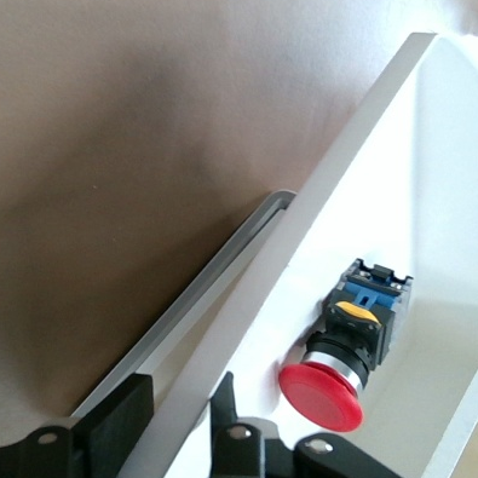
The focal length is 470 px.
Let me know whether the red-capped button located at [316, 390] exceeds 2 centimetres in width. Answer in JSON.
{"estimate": true}
